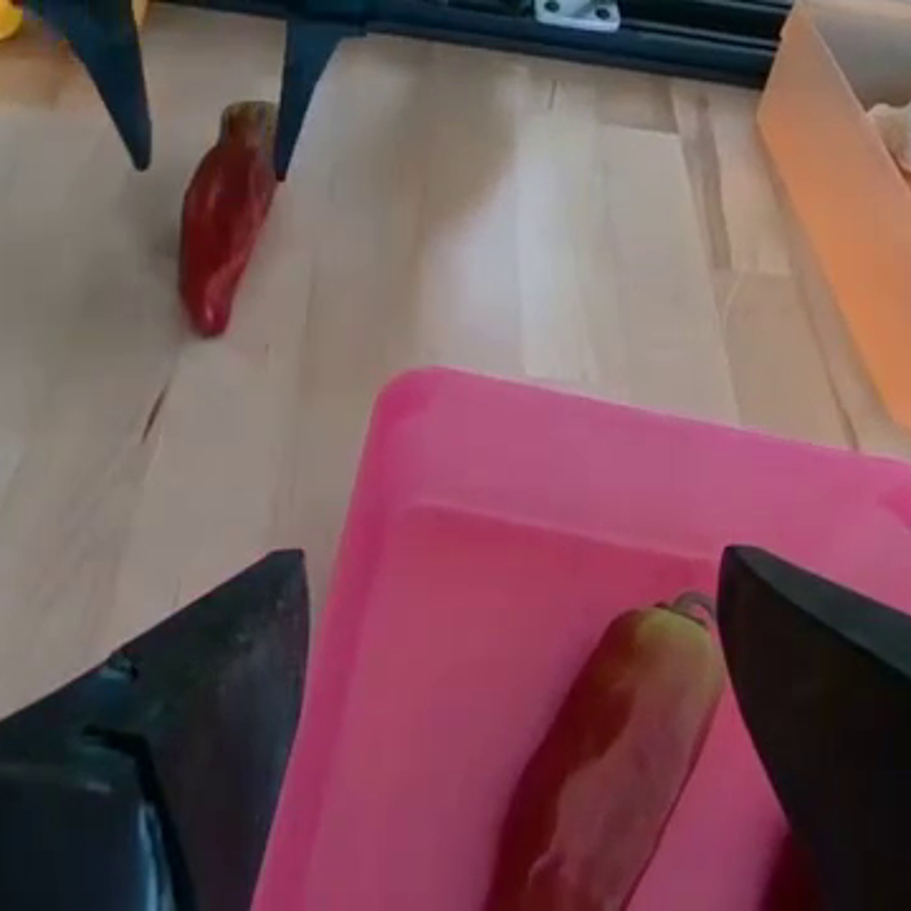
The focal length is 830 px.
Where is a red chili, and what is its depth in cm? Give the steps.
Location: (234, 180)
Edge pixels: (185, 200), (258, 227)
Apparent size = √((258 − 185)² + (227 − 200)²) = 78 px
Real size ≈ 3.1 cm
Distance = focal length × real size / apparent size = 830 × 3.1 / 78 = 33.0 cm
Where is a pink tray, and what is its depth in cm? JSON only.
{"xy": [547, 504], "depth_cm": 29.4}
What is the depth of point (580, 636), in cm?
28.3
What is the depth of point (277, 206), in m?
0.39
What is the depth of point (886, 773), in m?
0.07
